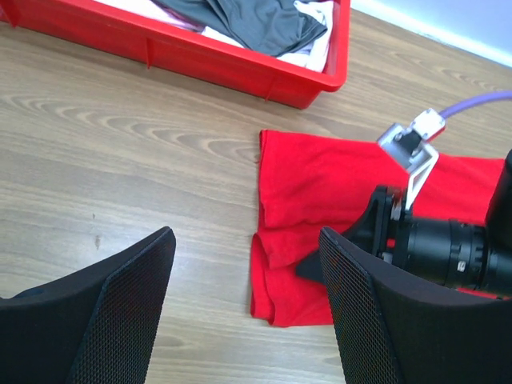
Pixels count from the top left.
the grey t-shirt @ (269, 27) separation from fingertips: 30.8 cm
L/R offset from the gripper to the red cloth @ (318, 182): right by 8.1 cm
the red tray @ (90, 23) horizontal side vs hand: left
the red cloth forward separation from the jaw tips along the tool axis: 17.8 cm
fingertips to the red tray along approach axis: 26.4 cm
